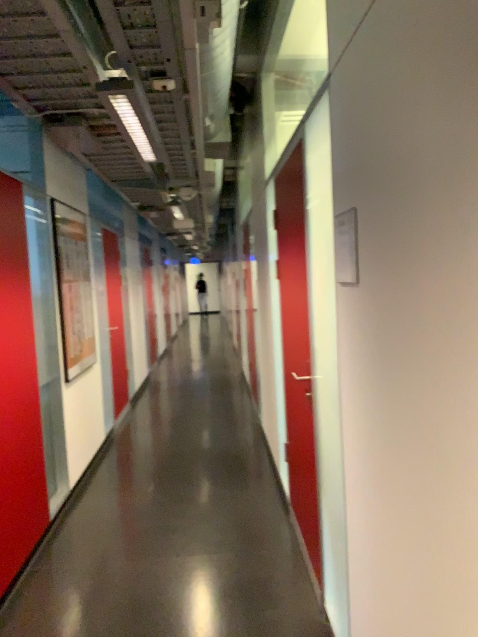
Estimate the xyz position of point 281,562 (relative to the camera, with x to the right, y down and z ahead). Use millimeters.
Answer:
(231, 1334, 2848)

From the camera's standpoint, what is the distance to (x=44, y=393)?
3564 millimetres

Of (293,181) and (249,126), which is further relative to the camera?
(249,126)

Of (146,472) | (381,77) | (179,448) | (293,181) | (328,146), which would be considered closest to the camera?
(381,77)

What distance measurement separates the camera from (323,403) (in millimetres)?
2018

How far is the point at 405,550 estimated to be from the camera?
1.22 metres

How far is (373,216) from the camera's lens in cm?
135

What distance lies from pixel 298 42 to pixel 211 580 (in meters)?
3.43

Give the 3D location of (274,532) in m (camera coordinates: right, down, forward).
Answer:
(0.21, 1.31, 3.18)

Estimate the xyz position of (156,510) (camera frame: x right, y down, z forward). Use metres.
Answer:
(-0.54, 1.33, 3.59)

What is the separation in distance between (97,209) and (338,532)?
3692 millimetres

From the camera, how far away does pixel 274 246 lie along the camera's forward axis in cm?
280

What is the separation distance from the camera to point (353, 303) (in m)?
1.59

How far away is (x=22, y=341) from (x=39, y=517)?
3.13 ft

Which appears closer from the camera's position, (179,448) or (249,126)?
(249,126)

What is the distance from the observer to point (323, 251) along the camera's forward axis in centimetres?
187

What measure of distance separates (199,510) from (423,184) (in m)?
3.03

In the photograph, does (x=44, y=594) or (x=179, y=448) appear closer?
(x=44, y=594)

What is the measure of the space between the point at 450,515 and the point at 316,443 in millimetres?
1190

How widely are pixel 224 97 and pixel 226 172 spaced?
3.77 feet

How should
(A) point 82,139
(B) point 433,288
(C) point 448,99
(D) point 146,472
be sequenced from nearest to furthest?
(C) point 448,99, (B) point 433,288, (A) point 82,139, (D) point 146,472

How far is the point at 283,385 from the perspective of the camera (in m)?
3.19

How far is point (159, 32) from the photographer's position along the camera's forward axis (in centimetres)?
185
